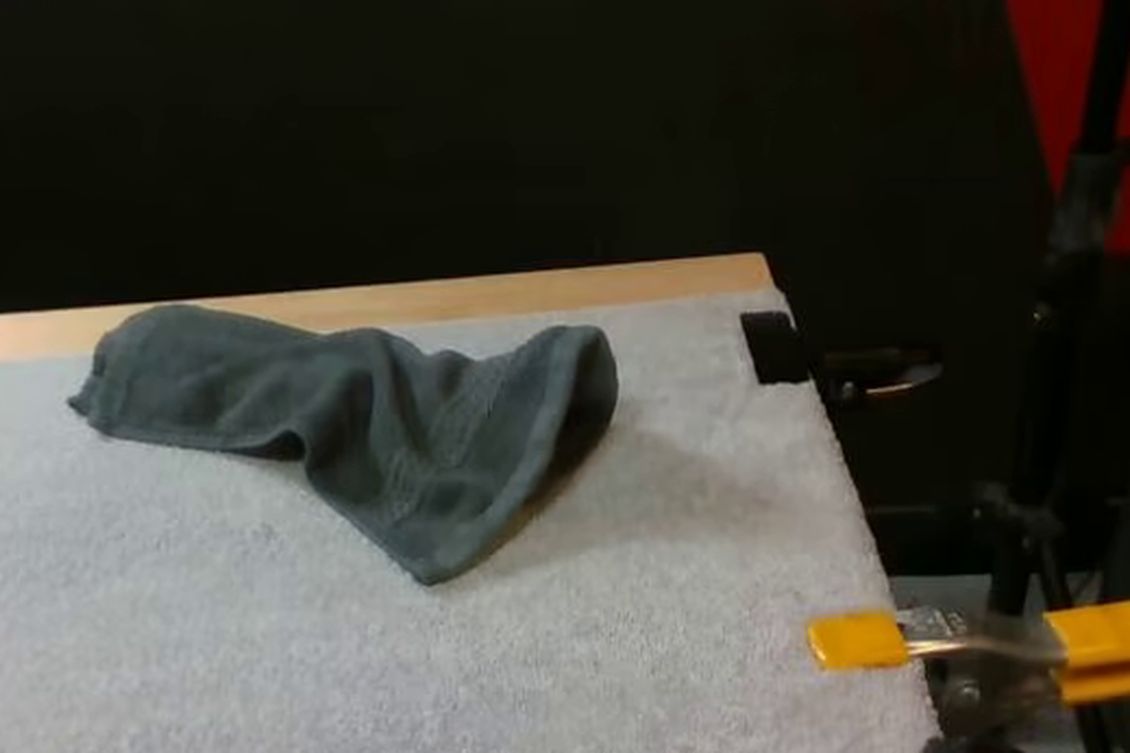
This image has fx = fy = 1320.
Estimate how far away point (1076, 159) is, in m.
0.990
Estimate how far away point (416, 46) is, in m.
1.222
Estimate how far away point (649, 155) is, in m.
1.226
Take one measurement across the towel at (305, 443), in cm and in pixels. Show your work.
True size ≈ 23.7 cm
Opposite edges: (101, 432), (579, 458)
Size in pixels = √((579 − 101)² + (458 − 432)²) = 479 px
